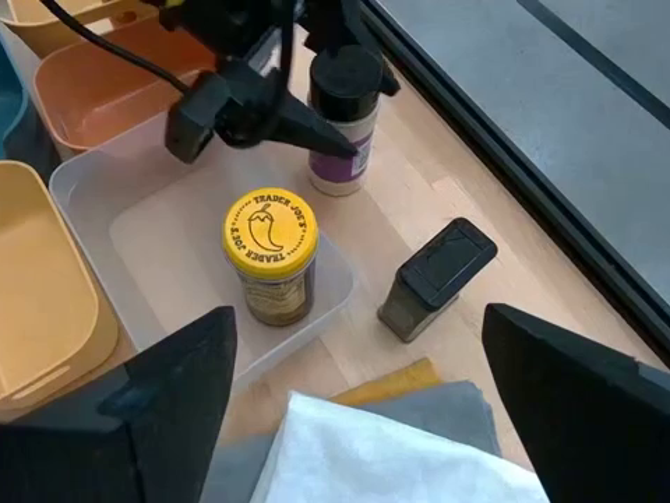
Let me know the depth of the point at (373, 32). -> 44.2 cm
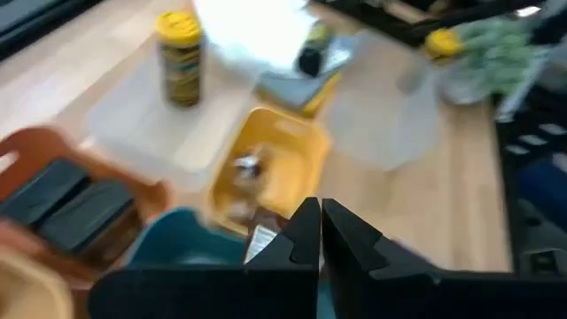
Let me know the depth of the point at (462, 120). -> 54.6 cm
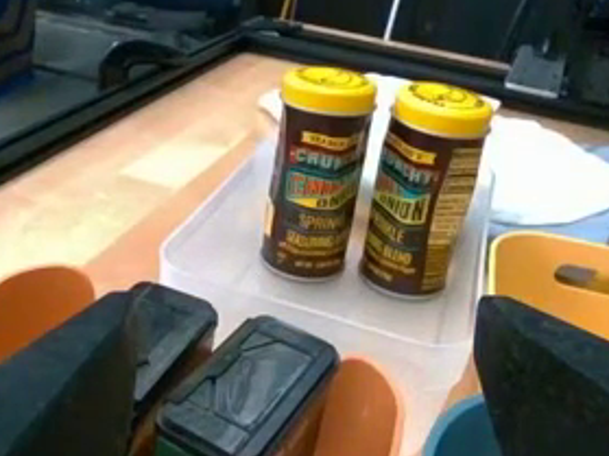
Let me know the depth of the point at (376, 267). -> 39.7 cm
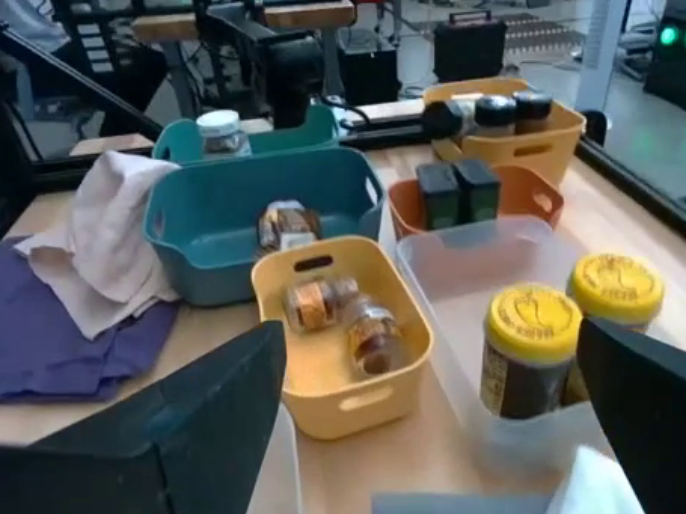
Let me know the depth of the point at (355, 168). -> 51.7 cm
